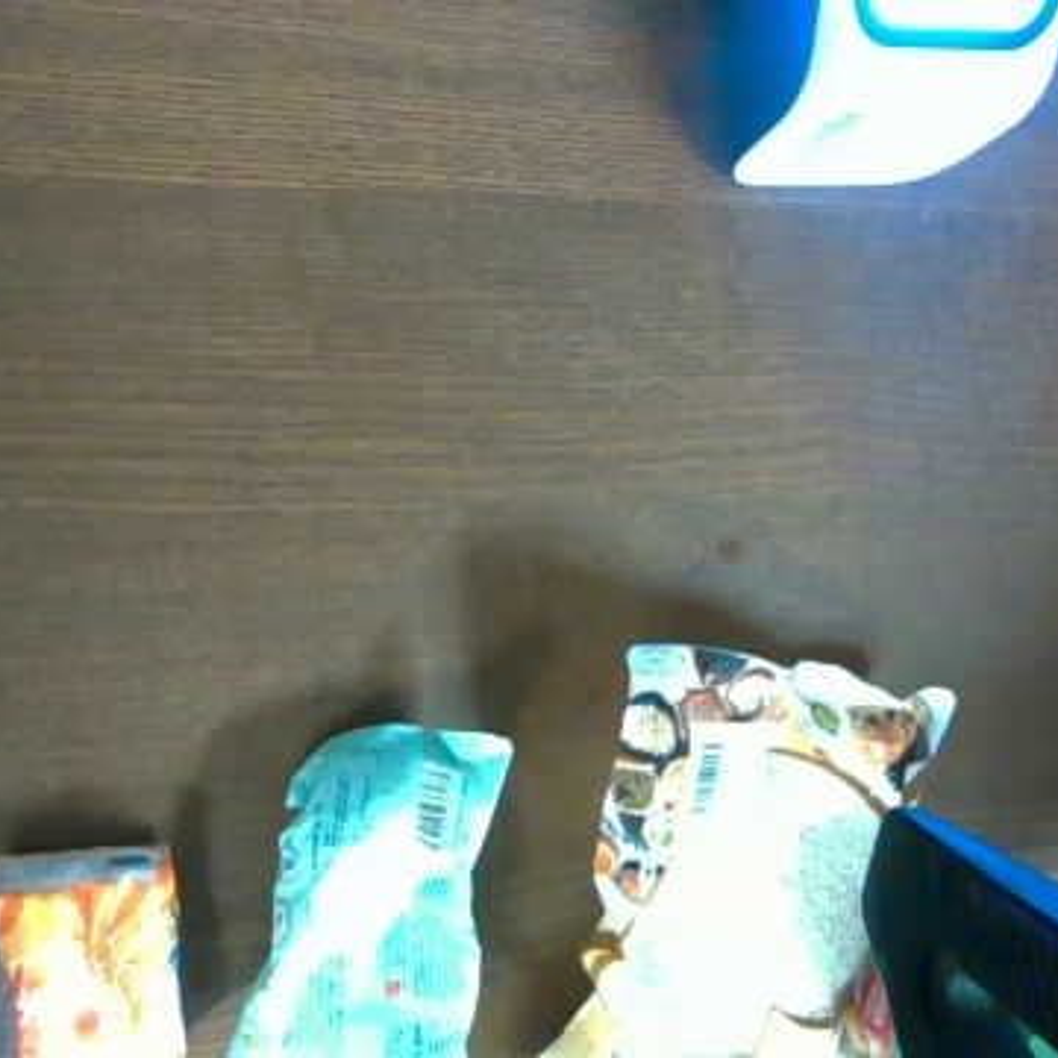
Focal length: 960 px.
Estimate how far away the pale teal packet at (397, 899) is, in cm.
30.1
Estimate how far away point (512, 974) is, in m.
0.34
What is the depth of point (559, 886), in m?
0.34
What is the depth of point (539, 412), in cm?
33.1
